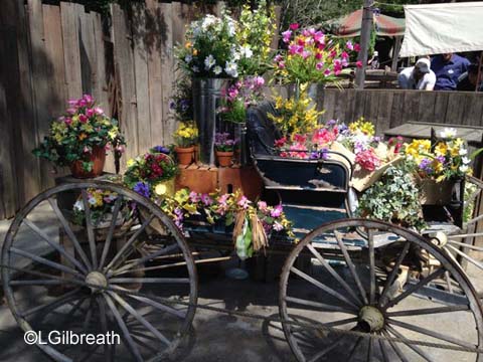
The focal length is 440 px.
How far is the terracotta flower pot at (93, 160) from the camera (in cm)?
357.7
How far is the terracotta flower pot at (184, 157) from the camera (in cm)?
338.5
